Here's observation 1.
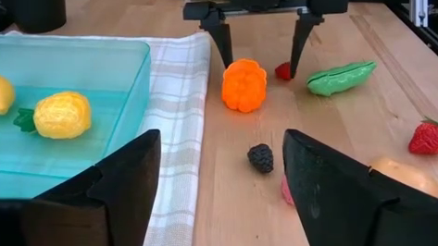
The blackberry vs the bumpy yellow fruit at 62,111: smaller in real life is the blackberry.
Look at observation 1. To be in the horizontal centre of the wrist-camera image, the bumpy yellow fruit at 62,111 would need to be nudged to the right.
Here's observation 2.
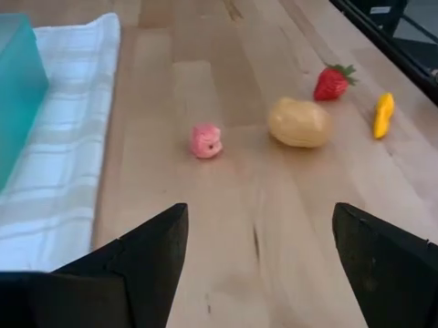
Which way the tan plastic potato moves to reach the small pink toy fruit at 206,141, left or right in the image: left.
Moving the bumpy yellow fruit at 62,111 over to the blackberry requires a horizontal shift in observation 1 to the right.
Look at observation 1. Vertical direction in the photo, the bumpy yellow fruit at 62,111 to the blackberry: down.
